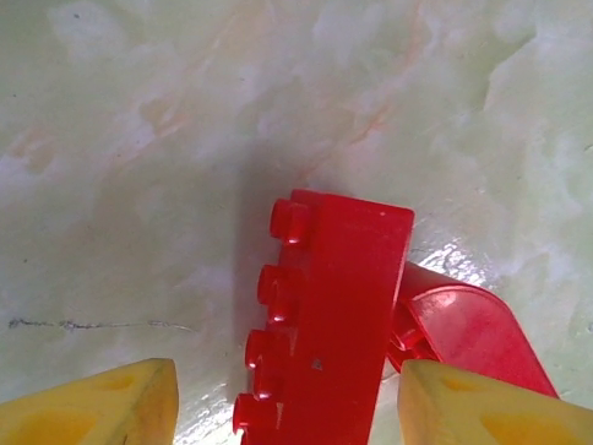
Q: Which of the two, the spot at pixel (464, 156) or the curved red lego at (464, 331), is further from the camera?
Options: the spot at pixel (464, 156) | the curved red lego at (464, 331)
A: the spot at pixel (464, 156)
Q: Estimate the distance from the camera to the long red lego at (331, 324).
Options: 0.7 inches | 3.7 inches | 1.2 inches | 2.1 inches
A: 3.7 inches
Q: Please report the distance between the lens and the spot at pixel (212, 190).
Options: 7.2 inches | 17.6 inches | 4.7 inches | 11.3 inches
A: 4.7 inches
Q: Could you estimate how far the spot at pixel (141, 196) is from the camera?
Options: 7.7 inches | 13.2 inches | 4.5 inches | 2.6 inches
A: 4.5 inches
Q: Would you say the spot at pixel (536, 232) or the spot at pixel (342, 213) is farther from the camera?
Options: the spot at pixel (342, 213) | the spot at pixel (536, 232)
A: the spot at pixel (536, 232)
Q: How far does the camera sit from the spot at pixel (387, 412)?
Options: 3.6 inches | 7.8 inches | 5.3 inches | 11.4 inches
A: 5.3 inches
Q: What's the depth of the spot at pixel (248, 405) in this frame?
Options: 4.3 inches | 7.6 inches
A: 4.3 inches
